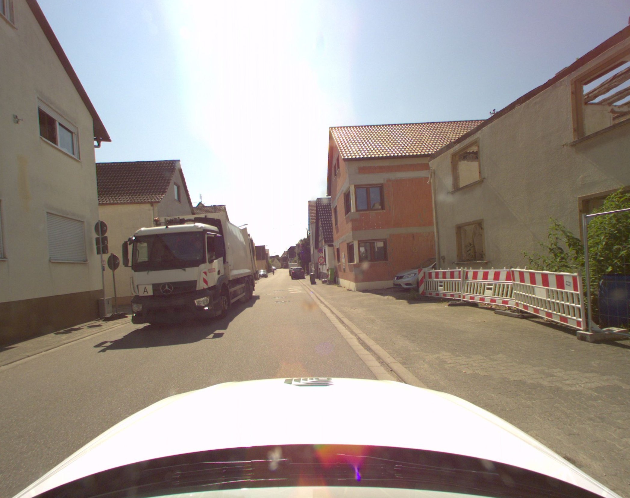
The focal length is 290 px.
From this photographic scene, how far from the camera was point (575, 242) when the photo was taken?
20.9 feet

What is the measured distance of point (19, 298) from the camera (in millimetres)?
7410

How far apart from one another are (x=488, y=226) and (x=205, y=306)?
30.2ft

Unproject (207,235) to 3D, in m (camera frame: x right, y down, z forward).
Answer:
(-3.25, -0.39, 8.75)

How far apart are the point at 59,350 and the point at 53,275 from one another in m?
3.75

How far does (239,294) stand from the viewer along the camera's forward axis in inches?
483

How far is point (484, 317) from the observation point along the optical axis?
7151 millimetres

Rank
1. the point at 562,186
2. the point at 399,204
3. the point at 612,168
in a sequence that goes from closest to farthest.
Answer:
the point at 612,168, the point at 562,186, the point at 399,204

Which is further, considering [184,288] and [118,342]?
[184,288]

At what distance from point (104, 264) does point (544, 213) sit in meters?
14.2

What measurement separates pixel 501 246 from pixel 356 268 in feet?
25.7

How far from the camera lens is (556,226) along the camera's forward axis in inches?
238

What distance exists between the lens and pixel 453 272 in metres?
9.63

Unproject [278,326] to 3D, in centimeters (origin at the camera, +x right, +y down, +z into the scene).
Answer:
(-98, 204, 758)

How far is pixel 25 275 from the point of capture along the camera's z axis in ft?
25.1

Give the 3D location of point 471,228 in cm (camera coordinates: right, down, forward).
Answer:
(623, -77, 1203)

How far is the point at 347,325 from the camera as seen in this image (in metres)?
7.50

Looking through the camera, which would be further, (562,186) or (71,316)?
(71,316)

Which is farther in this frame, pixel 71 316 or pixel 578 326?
pixel 71 316

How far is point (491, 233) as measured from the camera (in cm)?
917

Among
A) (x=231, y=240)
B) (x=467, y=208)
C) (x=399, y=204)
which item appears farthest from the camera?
(x=399, y=204)

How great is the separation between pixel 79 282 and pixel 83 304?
81 cm

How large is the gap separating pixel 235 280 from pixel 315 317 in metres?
5.68
